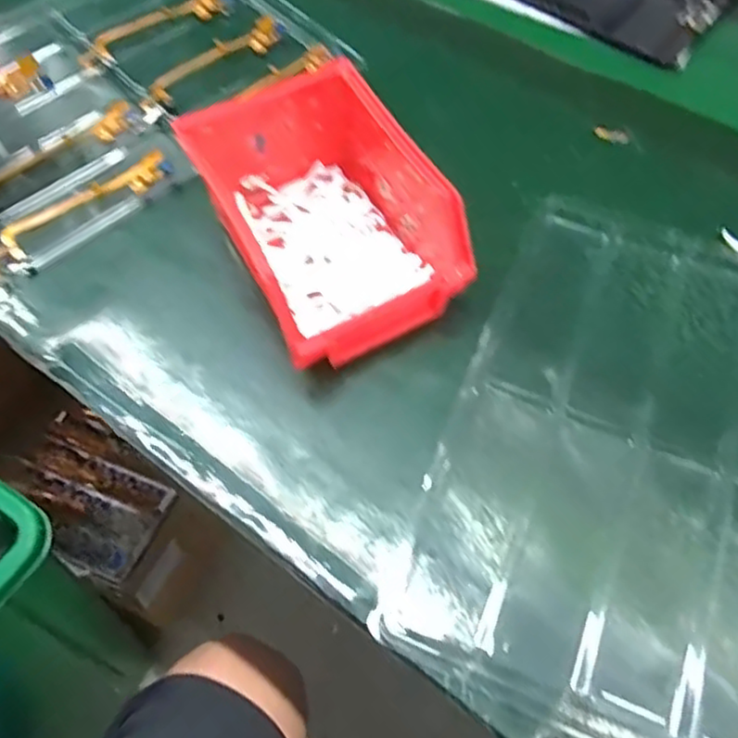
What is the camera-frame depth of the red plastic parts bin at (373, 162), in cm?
36.3
